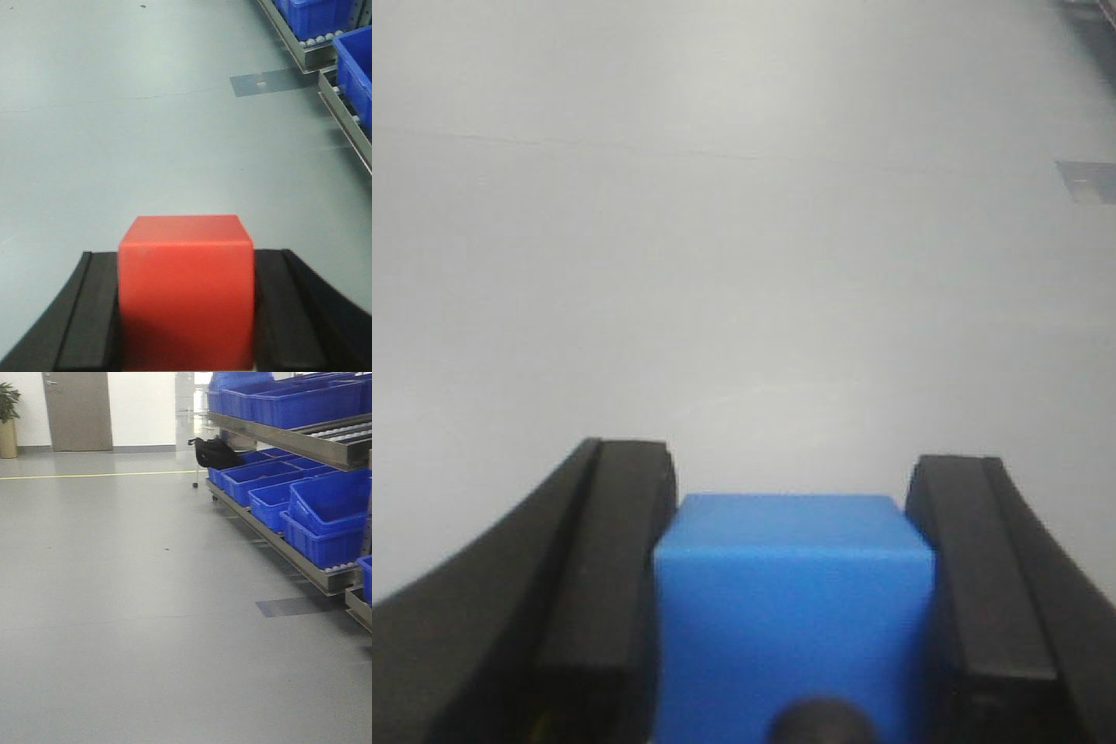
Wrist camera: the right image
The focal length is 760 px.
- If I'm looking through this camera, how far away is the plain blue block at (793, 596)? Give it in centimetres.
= 9.4
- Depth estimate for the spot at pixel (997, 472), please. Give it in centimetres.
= 11.1
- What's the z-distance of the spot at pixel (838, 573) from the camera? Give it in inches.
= 3.7
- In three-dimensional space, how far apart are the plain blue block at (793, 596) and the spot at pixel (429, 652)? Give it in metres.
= 0.041
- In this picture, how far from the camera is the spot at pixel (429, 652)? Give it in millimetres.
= 70
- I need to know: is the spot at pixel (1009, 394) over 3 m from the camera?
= nope
